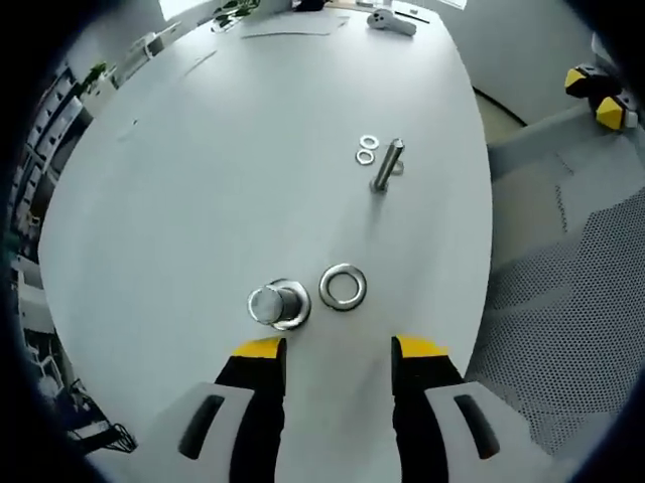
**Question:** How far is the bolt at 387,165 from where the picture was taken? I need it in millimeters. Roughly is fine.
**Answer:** Roughly 147 mm from the viewpoint.

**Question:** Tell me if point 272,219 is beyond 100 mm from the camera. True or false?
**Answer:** true

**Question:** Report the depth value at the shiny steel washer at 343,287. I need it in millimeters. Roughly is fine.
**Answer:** The camera is 160 mm from the shiny steel washer at 343,287.

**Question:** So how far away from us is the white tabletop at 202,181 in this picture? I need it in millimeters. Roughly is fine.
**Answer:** Roughly 179 mm from the viewpoint.

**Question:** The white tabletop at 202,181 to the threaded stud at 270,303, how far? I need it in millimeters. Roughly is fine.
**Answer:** Estimated: 164 mm.

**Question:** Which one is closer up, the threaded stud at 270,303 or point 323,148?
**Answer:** Looks like the threaded stud at 270,303.

